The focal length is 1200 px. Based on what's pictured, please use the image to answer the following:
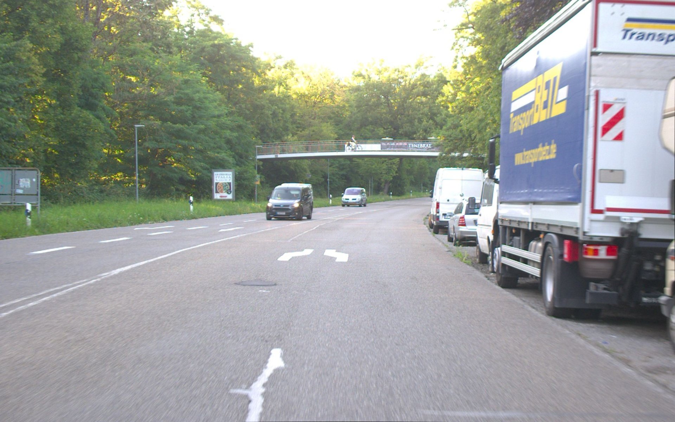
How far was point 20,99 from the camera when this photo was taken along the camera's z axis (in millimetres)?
49741

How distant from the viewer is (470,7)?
6949cm

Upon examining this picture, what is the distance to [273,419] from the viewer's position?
26.2 ft

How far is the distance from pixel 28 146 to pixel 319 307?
129ft

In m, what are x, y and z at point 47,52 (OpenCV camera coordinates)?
(-13.97, -7.41, 58.46)

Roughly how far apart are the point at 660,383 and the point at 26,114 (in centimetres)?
4197

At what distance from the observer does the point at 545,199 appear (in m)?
16.7

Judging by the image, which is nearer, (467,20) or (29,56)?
(29,56)

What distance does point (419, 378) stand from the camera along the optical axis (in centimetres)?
980

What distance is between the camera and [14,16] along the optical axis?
2245 inches

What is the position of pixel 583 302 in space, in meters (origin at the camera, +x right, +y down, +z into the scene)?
(3.09, 1.19, 15.00)

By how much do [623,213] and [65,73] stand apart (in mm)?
52514

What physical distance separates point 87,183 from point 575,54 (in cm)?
5455

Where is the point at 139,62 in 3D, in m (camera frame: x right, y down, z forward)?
(-12.88, -9.46, 79.29)

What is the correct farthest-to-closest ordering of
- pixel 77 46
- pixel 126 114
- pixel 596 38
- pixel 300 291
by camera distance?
1. pixel 126 114
2. pixel 77 46
3. pixel 300 291
4. pixel 596 38

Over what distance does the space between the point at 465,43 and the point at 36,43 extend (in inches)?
1382

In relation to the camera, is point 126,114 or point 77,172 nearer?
point 77,172

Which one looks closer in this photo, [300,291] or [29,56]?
[300,291]

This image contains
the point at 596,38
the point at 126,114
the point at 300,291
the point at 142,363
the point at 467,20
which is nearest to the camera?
the point at 142,363

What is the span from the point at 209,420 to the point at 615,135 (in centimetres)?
694

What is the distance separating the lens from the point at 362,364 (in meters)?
10.6

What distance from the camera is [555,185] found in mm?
15946

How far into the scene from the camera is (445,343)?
12.3 m
